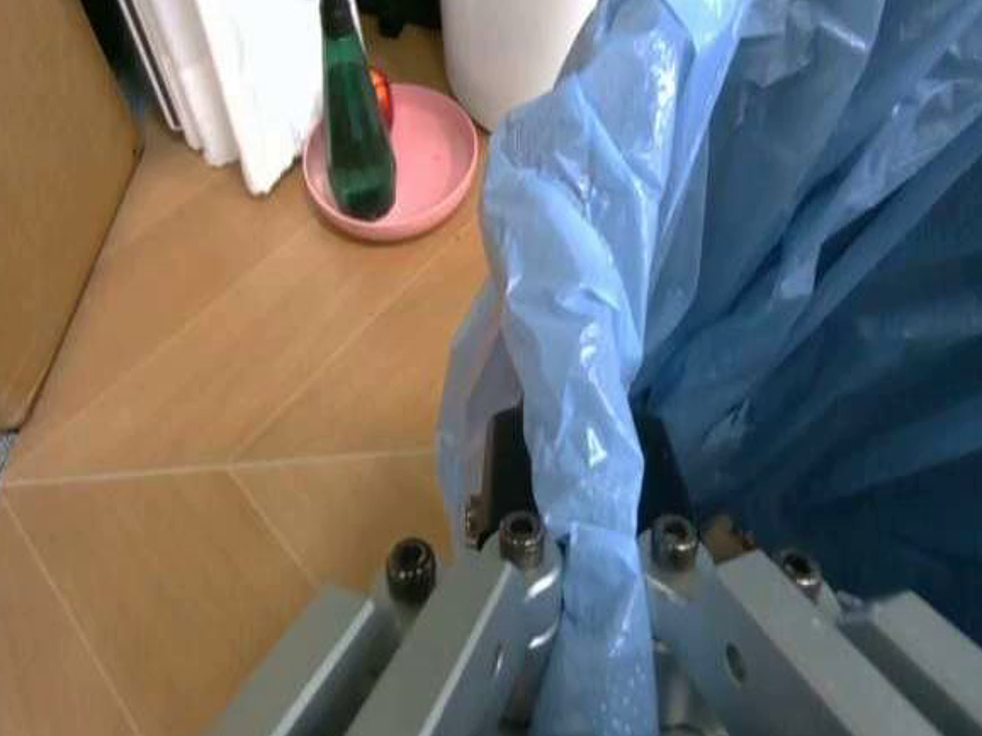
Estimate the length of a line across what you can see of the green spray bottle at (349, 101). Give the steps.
True span ~ 5.5 cm
Opposite edges: (324, 105), (378, 98)
Span in the image = sqrt((378 - 324)**2 + (105 - 98)**2) = 54 px
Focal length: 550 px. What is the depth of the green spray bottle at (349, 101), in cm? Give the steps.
Distance = focal length * true span / span in the image = 550 * 5.5 / 54 = 56.0 cm
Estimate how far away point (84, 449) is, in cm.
50.2
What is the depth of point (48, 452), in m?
0.500
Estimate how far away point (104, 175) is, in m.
0.613
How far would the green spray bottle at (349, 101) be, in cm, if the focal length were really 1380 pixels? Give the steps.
Distance = focal length * true span / span in the image = 1380 * 5.5 / 54 = 140.6 cm
